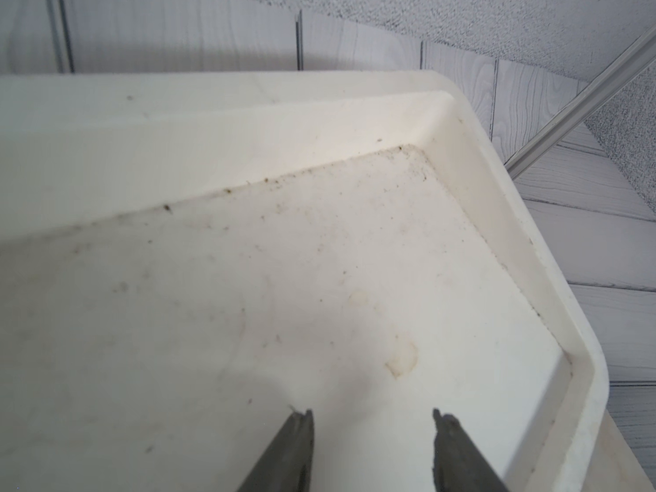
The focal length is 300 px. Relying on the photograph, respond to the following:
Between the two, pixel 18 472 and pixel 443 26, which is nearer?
pixel 18 472

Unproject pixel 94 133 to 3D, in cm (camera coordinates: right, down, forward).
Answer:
(-6.5, -3.0, 9.3)

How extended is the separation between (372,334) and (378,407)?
2.8cm

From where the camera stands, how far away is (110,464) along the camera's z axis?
0.303ft

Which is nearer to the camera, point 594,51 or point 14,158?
point 14,158

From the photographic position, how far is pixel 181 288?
0.112m

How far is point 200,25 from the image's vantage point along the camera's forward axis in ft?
0.831

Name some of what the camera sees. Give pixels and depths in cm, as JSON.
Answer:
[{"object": "rimmed lid", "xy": [249, 272], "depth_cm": 12.2}]

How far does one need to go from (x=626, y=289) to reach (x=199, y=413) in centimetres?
66.4

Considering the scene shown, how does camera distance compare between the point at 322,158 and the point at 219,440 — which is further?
the point at 322,158

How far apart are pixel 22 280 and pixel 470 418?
0.569 feet

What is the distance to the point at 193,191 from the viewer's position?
123 mm

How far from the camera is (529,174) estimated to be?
1.796 ft

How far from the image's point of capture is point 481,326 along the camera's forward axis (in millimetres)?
152

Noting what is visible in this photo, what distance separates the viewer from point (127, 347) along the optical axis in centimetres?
10.3

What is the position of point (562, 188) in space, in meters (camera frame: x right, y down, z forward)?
(0.440, -0.100, 0.511)

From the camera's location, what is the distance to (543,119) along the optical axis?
1.579 feet

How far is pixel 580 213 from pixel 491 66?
1.071 ft
